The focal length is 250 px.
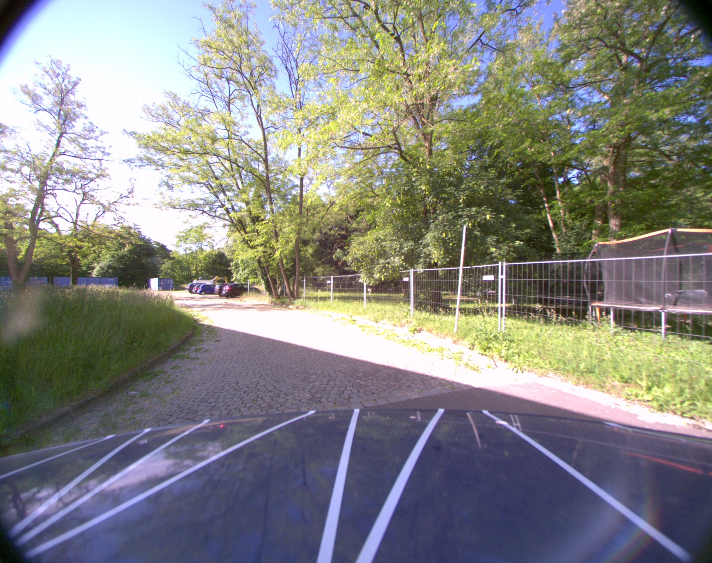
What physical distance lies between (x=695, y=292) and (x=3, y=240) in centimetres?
2773

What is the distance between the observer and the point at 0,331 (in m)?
4.14

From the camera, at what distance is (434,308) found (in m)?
11.4

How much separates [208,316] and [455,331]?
12.3 metres

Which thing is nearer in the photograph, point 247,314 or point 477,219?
point 477,219

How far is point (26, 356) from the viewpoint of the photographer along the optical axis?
151 inches

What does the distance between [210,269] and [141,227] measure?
39560mm

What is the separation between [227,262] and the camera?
68.6 m

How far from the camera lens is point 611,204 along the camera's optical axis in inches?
497

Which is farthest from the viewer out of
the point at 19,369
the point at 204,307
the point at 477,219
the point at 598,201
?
the point at 204,307

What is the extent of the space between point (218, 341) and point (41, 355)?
387cm

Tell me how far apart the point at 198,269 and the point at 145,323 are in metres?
68.5

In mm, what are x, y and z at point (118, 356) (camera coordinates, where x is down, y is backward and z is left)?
(1141, -3969, 3790)

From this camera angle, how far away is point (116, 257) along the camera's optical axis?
5385 centimetres

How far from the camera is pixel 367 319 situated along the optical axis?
10.1 metres

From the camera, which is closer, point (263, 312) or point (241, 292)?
point (263, 312)

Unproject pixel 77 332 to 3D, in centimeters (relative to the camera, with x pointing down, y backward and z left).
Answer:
(89, -461, 516)

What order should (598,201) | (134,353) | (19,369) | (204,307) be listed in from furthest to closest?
(204,307)
(598,201)
(134,353)
(19,369)

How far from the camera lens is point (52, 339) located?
4.50 metres

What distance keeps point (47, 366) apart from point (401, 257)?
8.99 metres

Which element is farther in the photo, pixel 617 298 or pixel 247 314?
pixel 247 314

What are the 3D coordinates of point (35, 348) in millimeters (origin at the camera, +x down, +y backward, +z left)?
(1014, -3937, 5071)

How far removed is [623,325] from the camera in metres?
9.03
